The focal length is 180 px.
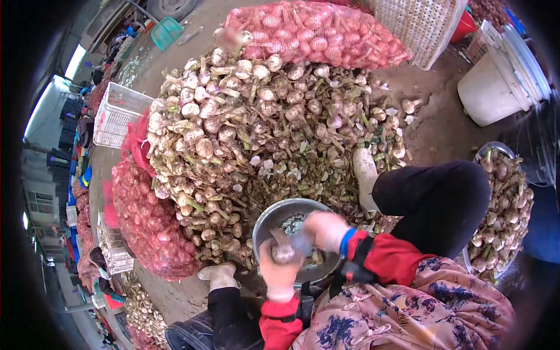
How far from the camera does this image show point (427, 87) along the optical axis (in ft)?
2.042

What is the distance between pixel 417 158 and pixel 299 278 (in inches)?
26.76

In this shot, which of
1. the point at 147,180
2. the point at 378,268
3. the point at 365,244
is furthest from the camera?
the point at 147,180

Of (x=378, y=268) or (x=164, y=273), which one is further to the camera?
(x=164, y=273)

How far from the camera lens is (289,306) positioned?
306mm

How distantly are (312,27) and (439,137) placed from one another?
2.220 feet

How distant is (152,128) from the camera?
36.0cm

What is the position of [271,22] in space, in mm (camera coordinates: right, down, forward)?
(-80, -495, 402)

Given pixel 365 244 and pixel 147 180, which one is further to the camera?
pixel 147 180

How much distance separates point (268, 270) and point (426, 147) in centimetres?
75.3

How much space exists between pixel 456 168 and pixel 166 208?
952mm

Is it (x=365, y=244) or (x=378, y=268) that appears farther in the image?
(x=365, y=244)

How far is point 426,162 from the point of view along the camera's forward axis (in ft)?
2.039

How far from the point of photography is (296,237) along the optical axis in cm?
67.8

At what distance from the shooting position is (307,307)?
326mm

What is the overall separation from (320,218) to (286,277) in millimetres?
163

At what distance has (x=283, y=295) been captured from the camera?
31.7 centimetres

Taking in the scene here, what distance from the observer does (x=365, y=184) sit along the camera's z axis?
56.4 centimetres

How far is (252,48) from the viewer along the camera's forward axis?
0.434m

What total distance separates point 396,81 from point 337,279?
848 millimetres

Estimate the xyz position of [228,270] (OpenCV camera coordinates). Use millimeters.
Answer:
(-304, 398, 690)

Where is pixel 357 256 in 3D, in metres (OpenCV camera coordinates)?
(0.126, 0.158, 0.335)

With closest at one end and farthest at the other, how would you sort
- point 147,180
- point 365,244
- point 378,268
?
1. point 378,268
2. point 365,244
3. point 147,180
